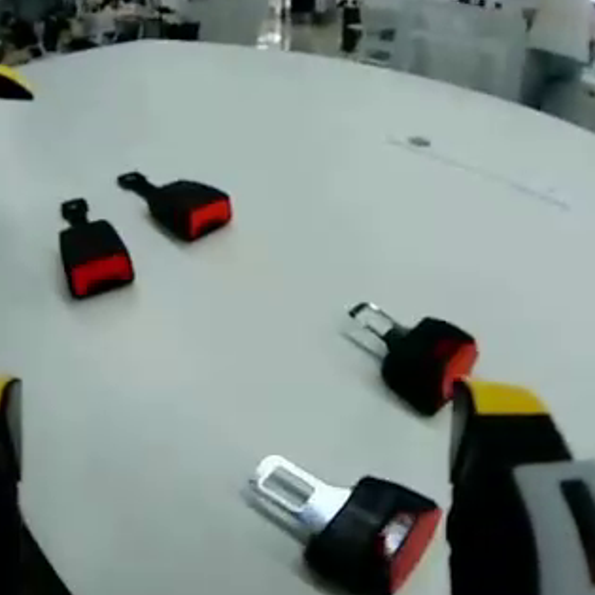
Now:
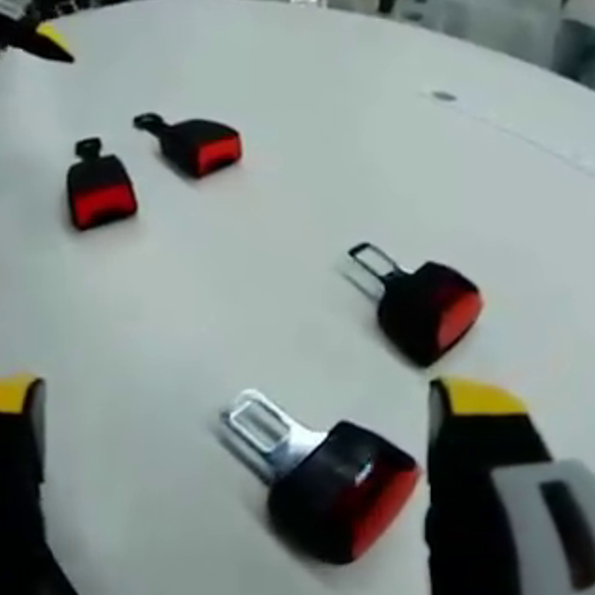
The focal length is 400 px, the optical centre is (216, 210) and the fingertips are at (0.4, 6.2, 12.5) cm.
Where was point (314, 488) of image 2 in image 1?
[346, 538]
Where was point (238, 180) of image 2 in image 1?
[230, 242]
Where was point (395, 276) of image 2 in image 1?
[395, 333]
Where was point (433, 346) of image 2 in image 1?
[437, 397]
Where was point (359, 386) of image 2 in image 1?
[373, 441]
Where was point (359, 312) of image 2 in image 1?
[364, 371]
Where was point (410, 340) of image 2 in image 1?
[415, 394]
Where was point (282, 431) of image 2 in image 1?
[309, 491]
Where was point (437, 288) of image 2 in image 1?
[436, 342]
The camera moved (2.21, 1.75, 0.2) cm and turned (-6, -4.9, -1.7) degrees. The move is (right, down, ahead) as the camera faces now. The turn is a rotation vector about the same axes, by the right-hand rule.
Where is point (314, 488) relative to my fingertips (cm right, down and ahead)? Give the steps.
Same point in image 1: (346, 538)
Lens distortion: too large to triangulate
Depth ≈ 11.6 cm
Right of the camera ≈ 3.5 cm
Down from the camera ≈ 10.1 cm
Offset = (right, down, depth) - fingertips = (3.5, 10.1, 11.6) - (0.4, 6.2, 12.5) = (3.1, 3.9, -0.9) cm
Would closing now pinch that exact spot? no
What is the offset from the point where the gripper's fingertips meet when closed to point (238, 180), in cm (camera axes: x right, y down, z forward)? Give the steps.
Same point in image 1: (230, 242)
Lens distortion: small
Corrected for the turn = (230, 242) rotated by (6, 4.9, 1.7) degrees = (264, 201)
Parallax in x = 264 - 238 = 26 px
Pixels from centre = 264 - 216 = 48 px
Depth = (focal length * move right - pixels from centre * move ahead) / parallax = (400 * 2.21 - 48 * 0.2) / 26 = (884 - 9.6) / 26 = 874.4 / 26 = 33.6 cm
Right of the camera = (x - centre x) * depth / focal length = (238 - 216) * 33.6 / 400 = 1.8 cm
Down from the camera = (y - centre y) * depth / focal length = (180 - 210) * 33.6 / 400 = -2.5 cm
Offset = (right, down, depth) - fingertips = (1.8, -2.5, 33.6) - (0.4, 6.2, 12.5) = (1.4, -8.7, 21.1) cm
Would closing now pinch that exact spot? no
